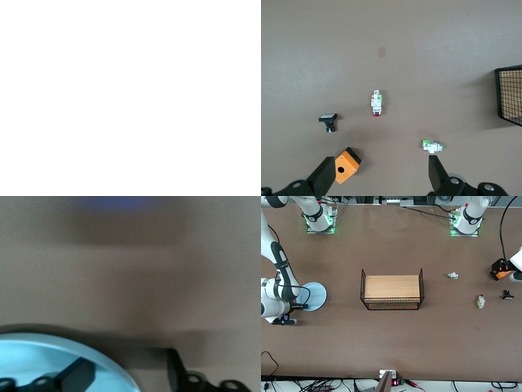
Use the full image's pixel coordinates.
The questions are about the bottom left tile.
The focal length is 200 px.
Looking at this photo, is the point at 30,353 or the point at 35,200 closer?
the point at 35,200

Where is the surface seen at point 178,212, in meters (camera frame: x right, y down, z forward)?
(0.027, -0.045, 0.107)

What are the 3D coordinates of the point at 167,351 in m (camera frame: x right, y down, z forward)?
(0.027, 0.043, 0.148)

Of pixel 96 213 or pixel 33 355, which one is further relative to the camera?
pixel 33 355

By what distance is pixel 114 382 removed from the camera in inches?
5.96

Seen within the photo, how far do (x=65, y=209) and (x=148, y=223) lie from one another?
0.046m

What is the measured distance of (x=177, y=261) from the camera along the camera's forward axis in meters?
0.119

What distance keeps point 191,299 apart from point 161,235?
4.6cm

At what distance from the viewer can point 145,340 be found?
0.144m

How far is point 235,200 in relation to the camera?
0.103 m

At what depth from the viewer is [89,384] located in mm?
151

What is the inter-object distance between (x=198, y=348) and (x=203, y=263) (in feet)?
0.212

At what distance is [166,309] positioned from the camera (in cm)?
13.3

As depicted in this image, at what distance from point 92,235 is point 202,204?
6.4 cm

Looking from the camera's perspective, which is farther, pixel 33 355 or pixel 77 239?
pixel 33 355

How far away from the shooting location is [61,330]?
0.142 m

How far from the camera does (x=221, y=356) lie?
5.86 inches
